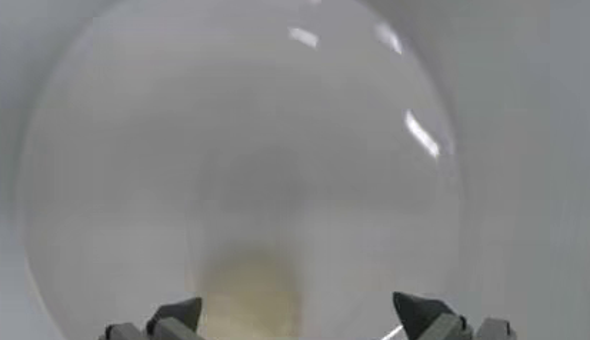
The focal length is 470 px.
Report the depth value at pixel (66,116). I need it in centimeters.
approx. 29.1 centimeters

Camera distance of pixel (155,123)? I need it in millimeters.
approx. 317 millimeters

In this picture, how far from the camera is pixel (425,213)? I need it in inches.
approx. 14.9 inches

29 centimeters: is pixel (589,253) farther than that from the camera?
yes

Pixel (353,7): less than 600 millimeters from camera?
yes

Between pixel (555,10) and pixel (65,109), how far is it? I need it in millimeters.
approx. 417 millimeters

